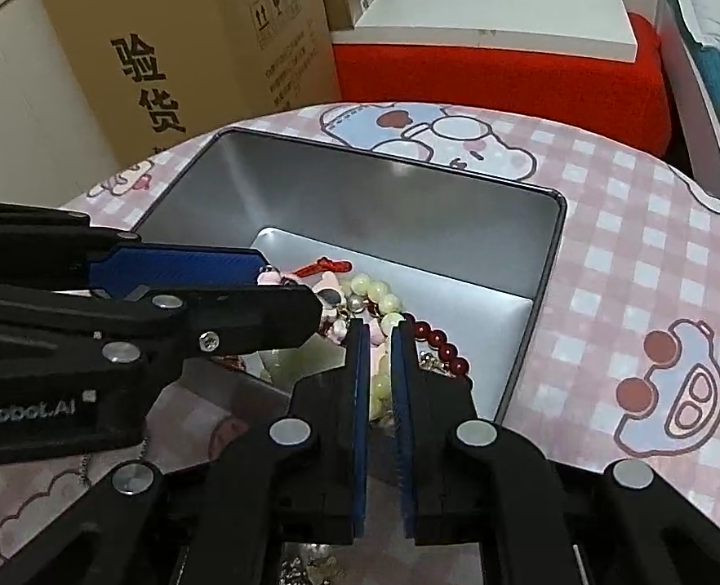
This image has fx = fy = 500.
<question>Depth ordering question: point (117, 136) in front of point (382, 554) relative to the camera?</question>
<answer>no</answer>
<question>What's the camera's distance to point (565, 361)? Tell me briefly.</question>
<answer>Close to 19.0 cm.</answer>
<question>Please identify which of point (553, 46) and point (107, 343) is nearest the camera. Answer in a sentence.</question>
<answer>Point (107, 343) is in front.</answer>
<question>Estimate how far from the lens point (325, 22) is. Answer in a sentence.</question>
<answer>Point (325, 22) sits about 93.9 cm away.</answer>
